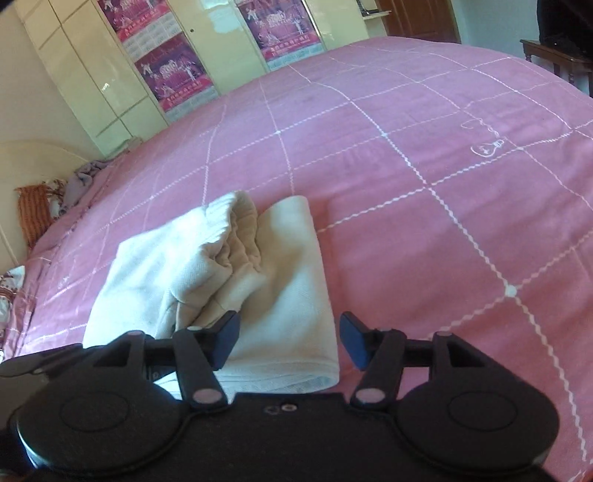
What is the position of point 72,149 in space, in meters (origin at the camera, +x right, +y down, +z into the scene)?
(-1.453, -0.698, 1.317)

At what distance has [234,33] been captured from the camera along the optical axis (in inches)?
51.41

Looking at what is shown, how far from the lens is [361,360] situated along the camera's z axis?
0.099 metres

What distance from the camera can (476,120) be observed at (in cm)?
30.9

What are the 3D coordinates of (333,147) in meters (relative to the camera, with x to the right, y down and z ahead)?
(0.064, -0.161, 0.395)

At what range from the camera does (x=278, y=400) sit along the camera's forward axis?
0.189ft

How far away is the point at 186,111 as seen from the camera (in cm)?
160.8

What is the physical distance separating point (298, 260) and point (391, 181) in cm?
14.8

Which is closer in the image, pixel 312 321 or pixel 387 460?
pixel 387 460

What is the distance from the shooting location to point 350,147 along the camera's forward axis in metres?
0.378

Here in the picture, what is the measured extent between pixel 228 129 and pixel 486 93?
1.865ft

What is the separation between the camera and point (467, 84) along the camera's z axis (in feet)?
1.233

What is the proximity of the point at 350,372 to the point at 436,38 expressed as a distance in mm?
2909

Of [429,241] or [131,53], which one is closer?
[429,241]

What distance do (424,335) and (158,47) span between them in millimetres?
1984

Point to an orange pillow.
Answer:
(33, 211)

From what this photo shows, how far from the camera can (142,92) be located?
56.64 inches

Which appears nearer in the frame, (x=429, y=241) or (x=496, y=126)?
(x=429, y=241)
